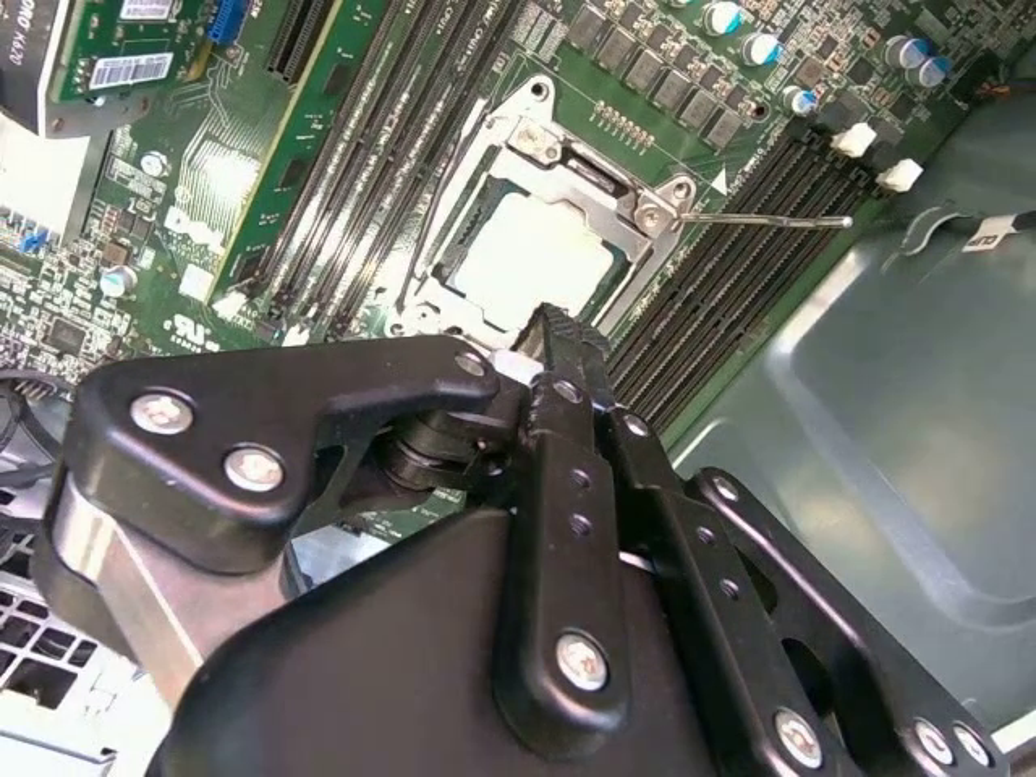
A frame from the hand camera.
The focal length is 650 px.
If this shot were displayed mirrored, like a selfie preview, is the cpu on the right or left of the thin locking lever?
(1) left
(2) right
(2) right

In the horizontal range covered by the cpu and the thin locking lever, is the cpu at the left or right end?
(1) right
(2) left
(2) left

